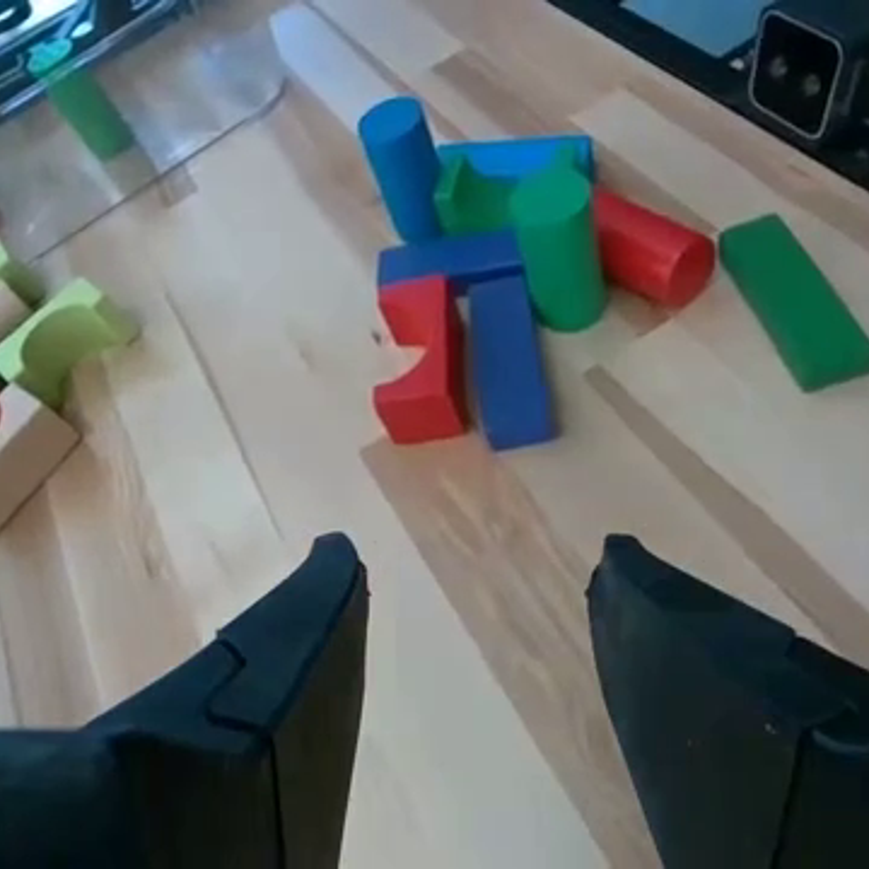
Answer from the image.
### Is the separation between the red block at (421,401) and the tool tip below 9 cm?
No

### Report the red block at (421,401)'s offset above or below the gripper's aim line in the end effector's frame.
2.9 cm down

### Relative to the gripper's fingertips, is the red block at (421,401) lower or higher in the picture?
Higher

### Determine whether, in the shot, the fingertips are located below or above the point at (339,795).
Above

